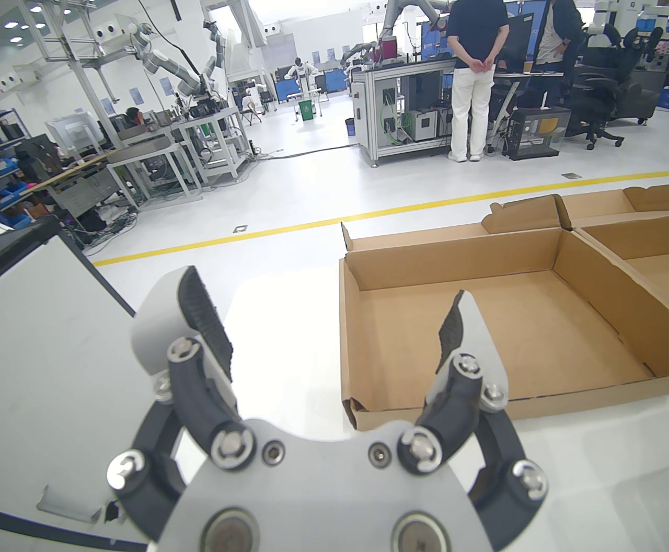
Q: Which is the far one, the point at 316,315 or the point at 336,219?
A: point at 336,219
Q: When you look at this picture and think about how far things are from the camera, which would you say is nearer, the point at 567,259 or the point at 217,150?
A: point at 567,259
Q: which is nearer, the point at 194,358 or the point at 70,361
A: point at 194,358
Q: I'd like the distance from the camera to the point at 557,75. Report lengths in cm. Digits only.
A: 209.6
Q: Any idea how far the point at 194,358 is from the point at 70,361? Report lengths in cm. Digits only.
A: 48.2
